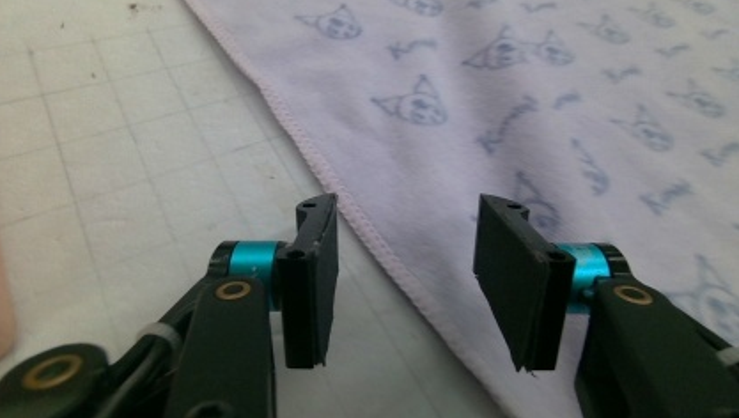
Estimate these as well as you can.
The distance between the lens and the point at column 210, row 147 is 0.13 m.
The point at column 55, row 18 appears at a camera distance of 0.15 m.
The point at column 335, row 151 appears at a camera distance of 0.14 m.
The distance from the camera to the point at column 553, row 273 is 0.07 m.
The point at column 165, row 332 lies at roughly 0.06 m from the camera.
